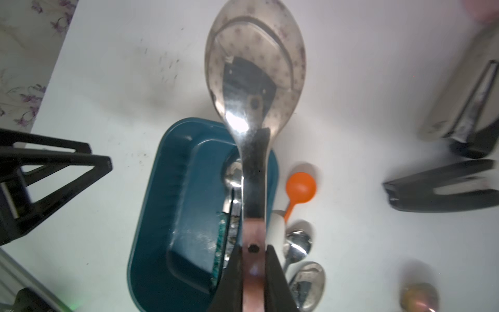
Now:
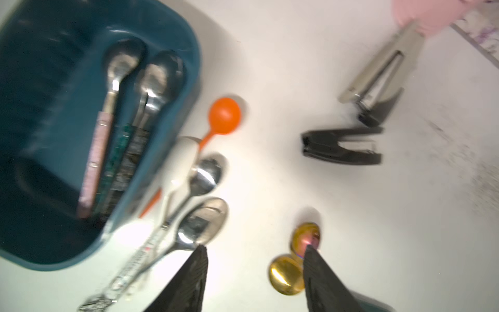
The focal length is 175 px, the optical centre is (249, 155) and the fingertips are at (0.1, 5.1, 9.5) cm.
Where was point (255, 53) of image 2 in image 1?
[313, 118]
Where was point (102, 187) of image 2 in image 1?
[216, 266]
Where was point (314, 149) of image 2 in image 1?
[404, 202]
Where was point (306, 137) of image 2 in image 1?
[390, 190]
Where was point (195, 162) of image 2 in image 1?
[285, 235]
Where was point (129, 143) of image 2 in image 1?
[228, 229]
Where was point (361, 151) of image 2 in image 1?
[469, 193]
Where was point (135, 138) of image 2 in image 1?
[231, 225]
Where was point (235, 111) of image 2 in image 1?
[311, 183]
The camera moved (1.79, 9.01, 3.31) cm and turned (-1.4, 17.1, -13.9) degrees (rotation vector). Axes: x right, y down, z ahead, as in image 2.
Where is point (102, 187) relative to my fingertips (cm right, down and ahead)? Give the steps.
Match in image 1: (216, 266)
Lens distortion: small, but non-square pixels can throw off triangulation
Estimated depth ~ 20.0 cm
Right of the camera ~ -16.8 cm
Down from the camera ~ 3.4 cm
From the fingertips = (right, down, depth) - fingertips = (-16.8, 3.4, 20.0) - (0.1, 5.1, 9.5) = (-16.9, -1.7, 10.5) cm
Between the fingers? no
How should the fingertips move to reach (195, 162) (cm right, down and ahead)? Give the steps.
Match in image 1: (285, 235)
Lens distortion: small, but non-square pixels can throw off triangulation
Estimated depth ~ 21.4 cm
Right of the camera = (x - centre x) * depth / focal length = (195 - 249) * 21.4 / 175 = -6.6 cm
Down from the camera = (y - centre y) * depth / focal length = (162 - 155) * 21.4 / 175 = 0.9 cm
From the fingertips = (right, down, depth) - fingertips = (-6.6, 0.9, 21.4) - (0.1, 5.1, 9.5) = (-6.7, -4.2, 11.9) cm
Between the fingers? no
